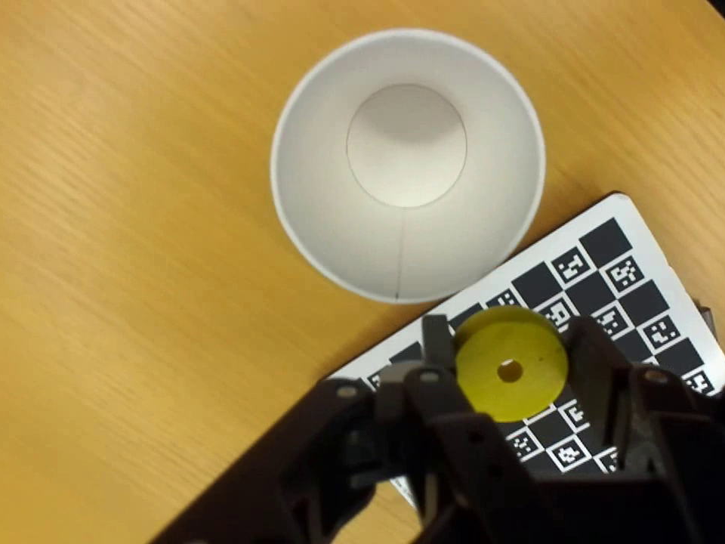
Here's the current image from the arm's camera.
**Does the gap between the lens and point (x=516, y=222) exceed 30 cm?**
no

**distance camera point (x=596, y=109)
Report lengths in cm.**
27.0 cm

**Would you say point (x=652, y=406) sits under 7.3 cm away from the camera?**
no

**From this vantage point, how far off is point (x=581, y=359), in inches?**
5.9 in

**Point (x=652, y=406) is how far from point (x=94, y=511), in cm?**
36.7 cm

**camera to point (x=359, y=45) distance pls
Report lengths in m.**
0.170 m

